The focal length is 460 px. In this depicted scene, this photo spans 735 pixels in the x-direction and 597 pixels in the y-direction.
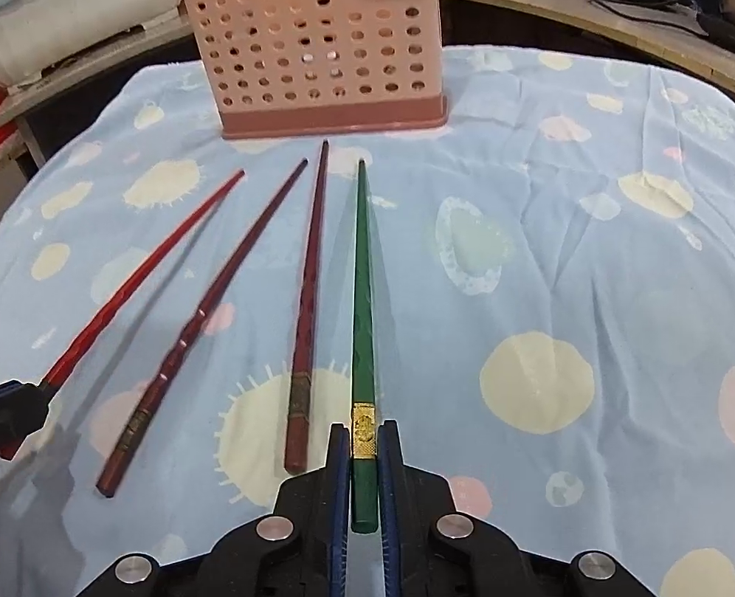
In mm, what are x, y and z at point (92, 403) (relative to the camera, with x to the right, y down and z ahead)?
(-128, 47, 182)

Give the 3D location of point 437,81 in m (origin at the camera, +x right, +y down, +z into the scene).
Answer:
(0.050, -0.158, 0.304)

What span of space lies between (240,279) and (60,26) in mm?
696

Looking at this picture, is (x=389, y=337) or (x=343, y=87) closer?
(x=389, y=337)

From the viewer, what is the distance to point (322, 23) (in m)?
0.27

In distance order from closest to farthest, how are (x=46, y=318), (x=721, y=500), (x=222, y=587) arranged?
(x=222, y=587) → (x=721, y=500) → (x=46, y=318)

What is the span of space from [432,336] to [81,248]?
0.25m

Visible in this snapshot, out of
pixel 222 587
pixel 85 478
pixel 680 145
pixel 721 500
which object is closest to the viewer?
pixel 222 587

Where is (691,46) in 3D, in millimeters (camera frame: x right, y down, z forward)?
(460, -369, 457)

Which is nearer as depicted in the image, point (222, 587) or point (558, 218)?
point (222, 587)

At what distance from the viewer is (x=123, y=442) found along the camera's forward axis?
0.16 m

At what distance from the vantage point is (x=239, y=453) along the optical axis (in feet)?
0.52

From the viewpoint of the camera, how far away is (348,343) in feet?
0.63

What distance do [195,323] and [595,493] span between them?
0.604 feet

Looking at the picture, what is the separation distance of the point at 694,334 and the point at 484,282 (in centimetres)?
10.4

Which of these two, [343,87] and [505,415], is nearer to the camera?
[505,415]

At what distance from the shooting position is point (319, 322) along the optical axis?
7.93 inches

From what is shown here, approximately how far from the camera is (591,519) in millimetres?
126

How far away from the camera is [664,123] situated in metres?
0.30

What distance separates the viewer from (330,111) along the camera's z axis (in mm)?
324

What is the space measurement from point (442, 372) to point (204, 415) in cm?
9.7

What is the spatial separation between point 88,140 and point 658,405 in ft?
1.78

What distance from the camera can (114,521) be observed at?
14.1 cm
